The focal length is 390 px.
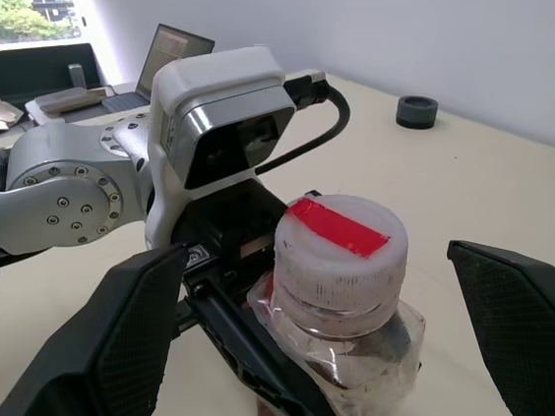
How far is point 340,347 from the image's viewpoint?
123 millimetres

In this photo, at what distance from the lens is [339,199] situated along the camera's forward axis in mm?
141

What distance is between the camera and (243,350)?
142mm

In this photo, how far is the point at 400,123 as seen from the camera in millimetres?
656

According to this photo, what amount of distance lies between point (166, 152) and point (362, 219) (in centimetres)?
8.4

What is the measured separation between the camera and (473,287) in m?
0.091

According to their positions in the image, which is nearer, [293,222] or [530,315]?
[530,315]

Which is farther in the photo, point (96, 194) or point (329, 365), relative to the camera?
point (96, 194)

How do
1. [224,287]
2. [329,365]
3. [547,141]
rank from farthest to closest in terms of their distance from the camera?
[547,141] > [224,287] > [329,365]

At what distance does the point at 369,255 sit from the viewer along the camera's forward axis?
4.34 inches

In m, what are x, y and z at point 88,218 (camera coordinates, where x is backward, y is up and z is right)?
(-0.217, -0.006, -0.106)

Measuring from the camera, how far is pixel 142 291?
0.073 meters

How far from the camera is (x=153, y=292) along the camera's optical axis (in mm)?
79

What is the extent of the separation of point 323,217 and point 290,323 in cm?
3.7

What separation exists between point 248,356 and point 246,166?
81 millimetres

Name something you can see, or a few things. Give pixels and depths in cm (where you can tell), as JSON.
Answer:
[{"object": "cap", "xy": [340, 254], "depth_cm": 11.3}, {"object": "window", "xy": [21, 12]}]

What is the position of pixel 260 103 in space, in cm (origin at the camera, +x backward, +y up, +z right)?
(-14.1, 3.8, -0.6)

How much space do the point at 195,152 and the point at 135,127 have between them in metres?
0.102
